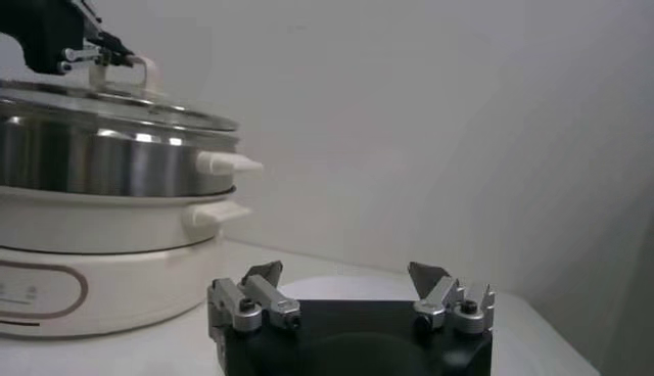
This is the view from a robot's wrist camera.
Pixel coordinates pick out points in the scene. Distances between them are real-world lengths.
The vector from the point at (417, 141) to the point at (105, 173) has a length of 20.5 in.
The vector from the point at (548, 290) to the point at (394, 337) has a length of 26.1 in.
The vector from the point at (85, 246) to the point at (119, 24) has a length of 25.0 in.
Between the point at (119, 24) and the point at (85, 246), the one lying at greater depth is the point at (119, 24).
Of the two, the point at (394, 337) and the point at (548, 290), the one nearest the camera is the point at (394, 337).
